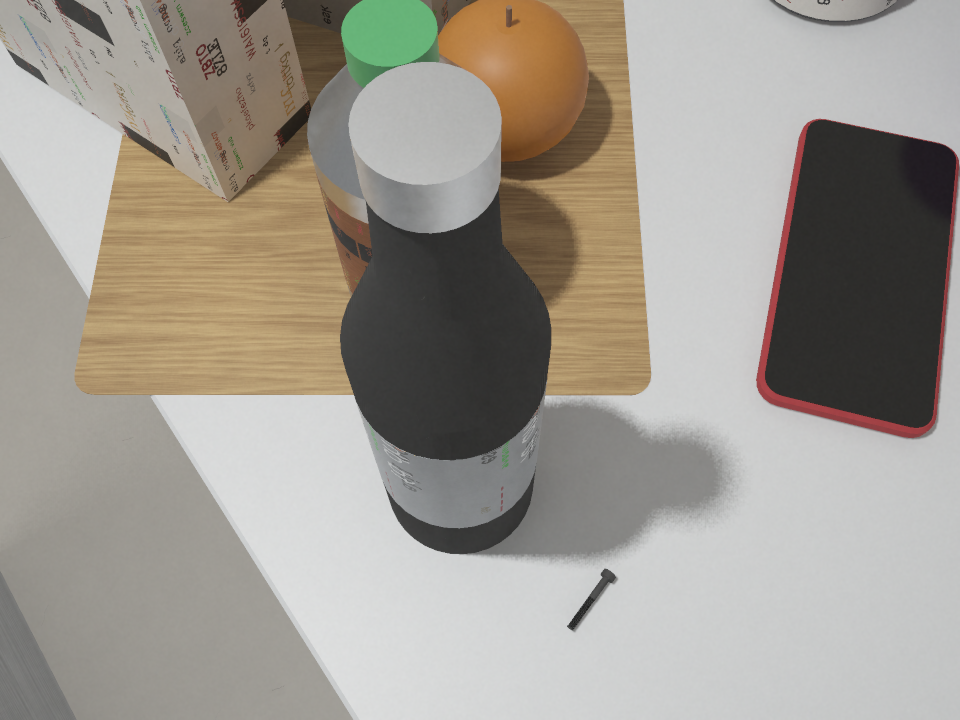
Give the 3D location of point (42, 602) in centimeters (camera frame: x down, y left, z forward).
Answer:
(25.8, 46.6, 103.1)

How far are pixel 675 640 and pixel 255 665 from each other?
731 millimetres

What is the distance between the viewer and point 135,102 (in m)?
0.428

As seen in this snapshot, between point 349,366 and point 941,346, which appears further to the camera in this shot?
point 941,346

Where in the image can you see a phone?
(862,279)

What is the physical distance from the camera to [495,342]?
24.4cm

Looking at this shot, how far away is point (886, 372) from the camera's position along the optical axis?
16.09 inches

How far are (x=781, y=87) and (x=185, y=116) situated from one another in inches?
11.31

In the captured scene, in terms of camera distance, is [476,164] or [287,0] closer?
[476,164]

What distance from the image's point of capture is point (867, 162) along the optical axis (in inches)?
17.87

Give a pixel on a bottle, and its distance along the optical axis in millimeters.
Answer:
(443,313), 229 millimeters

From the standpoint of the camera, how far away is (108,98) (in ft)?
1.465

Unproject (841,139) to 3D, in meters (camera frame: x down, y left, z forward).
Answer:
(-0.105, -0.172, 0.460)

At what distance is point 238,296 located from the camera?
0.437 m

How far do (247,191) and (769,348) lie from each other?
0.251 meters

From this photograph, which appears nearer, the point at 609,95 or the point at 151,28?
the point at 151,28

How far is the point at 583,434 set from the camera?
1.336 feet

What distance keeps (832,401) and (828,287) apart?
55 mm

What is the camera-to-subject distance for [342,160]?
328 millimetres
